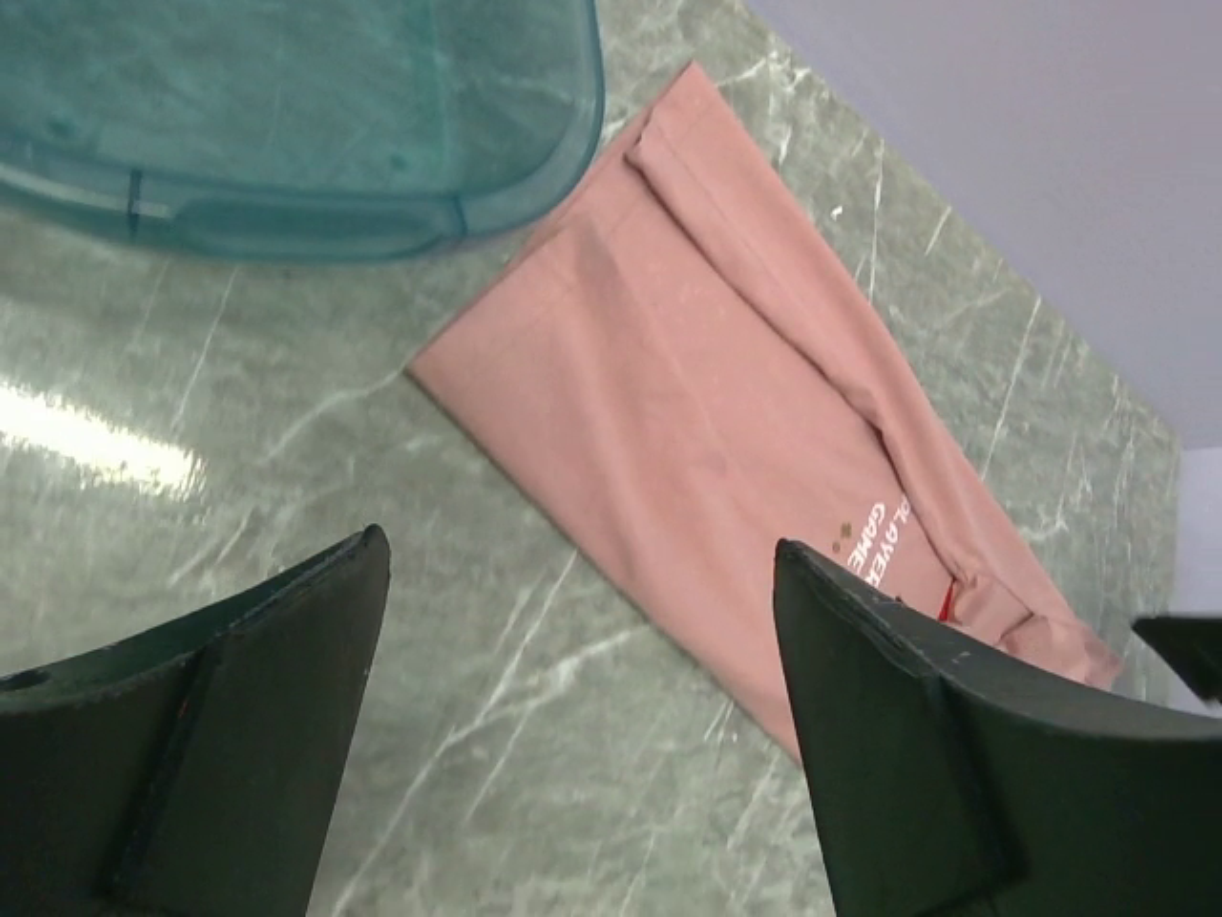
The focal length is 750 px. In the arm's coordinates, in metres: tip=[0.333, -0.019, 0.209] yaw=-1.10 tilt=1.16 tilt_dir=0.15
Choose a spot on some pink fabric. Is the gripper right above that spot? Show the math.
Pink fabric: at (676, 371)
Where the gripper would land: (322, 572)
Offset right in the image ≈ 0.183 m
Offset up in the image ≈ 0.117 m
Image right, in the arm's axes = (cos(yaw), sin(yaw)) = (cos(-1.10), sin(-1.10)) = (0.454, -0.891)
Image up, in the arm's axes = (-sin(yaw), cos(yaw)) = (0.891, 0.454)
Move = offset right × image right + offset up × image up = 0.183 × (0.454, -0.891) + 0.117 × (0.891, 0.454) = (0.187, -0.110) m
Target = tip + move = (0.333, -0.019) + (0.187, -0.110) = (0.520, -0.129) m
Distance to move = √(0.187² + (-0.110)²) = 0.217 m
Lined up (within 0.02 m)? 0.217 ≥ 0.02, so no
